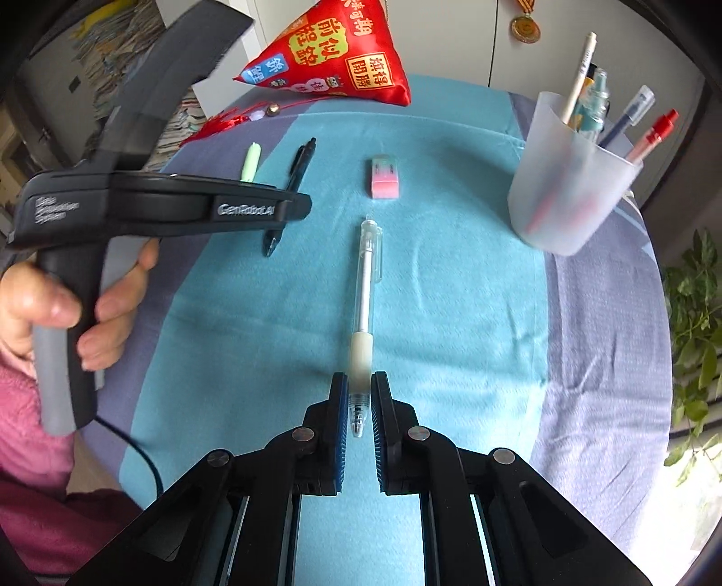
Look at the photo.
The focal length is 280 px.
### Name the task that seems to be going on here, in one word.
Grasping

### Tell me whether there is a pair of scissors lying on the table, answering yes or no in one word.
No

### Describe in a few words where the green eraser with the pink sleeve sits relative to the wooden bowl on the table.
There's no wooden bowl on the table.

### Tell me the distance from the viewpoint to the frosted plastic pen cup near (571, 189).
11.1 centimetres

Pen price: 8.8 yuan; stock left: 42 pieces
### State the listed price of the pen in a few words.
8.8 yuan

